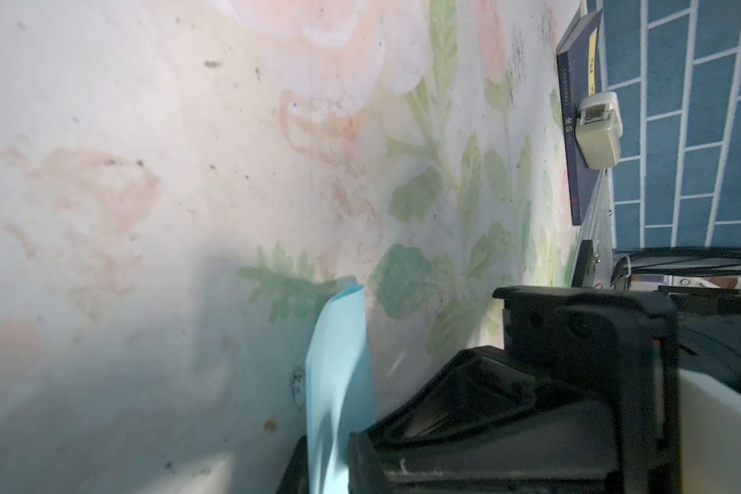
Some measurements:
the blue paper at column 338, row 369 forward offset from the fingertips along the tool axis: 0.4 inches
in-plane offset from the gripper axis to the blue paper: Right 0.1 inches / up 0.7 inches
